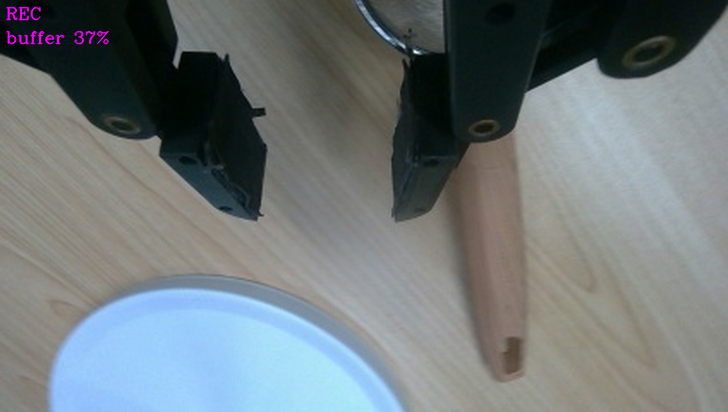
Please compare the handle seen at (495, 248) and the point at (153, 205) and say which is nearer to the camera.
The handle seen at (495, 248).
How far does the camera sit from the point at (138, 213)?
17.9 cm.
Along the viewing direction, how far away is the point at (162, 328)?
18.7 cm.
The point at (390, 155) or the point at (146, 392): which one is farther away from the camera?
The point at (146, 392).
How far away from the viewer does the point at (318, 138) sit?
15.6 cm.
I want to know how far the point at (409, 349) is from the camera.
18.5 cm.
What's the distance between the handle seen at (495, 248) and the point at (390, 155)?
5.5 cm.
